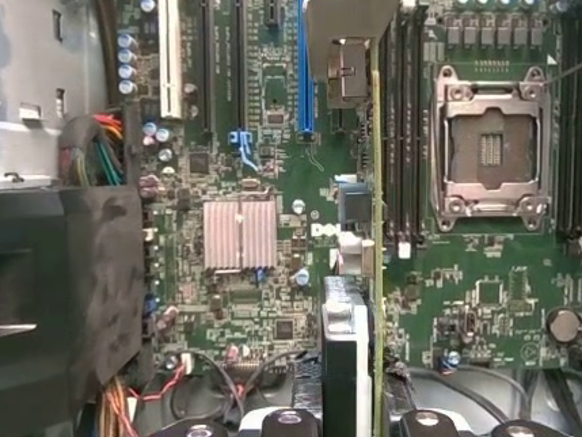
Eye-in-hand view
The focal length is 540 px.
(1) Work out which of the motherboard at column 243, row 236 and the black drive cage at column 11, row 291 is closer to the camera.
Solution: the black drive cage
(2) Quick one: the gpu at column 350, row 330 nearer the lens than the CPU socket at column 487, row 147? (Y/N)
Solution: Y
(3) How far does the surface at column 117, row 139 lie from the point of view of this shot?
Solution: around 31.1 centimeters
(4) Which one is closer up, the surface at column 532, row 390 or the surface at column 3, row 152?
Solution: the surface at column 3, row 152
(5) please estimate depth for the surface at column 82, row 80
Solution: around 30.0 centimeters
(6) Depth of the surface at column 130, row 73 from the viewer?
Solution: around 32.5 centimeters
